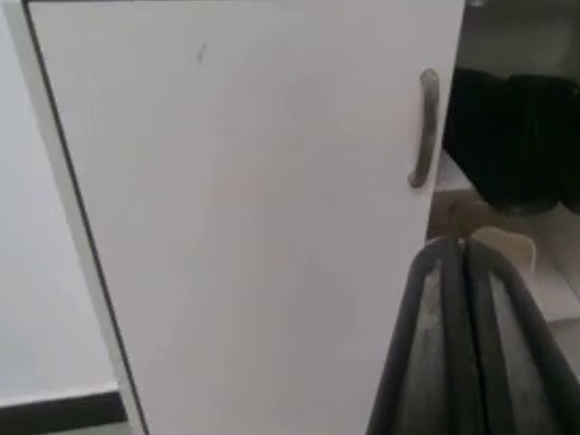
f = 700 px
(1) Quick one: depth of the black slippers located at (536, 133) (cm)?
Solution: 62.8 cm
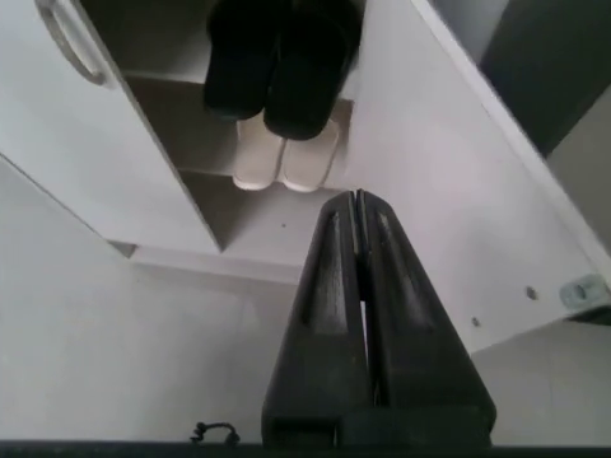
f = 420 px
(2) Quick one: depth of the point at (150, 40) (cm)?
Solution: 57.6 cm
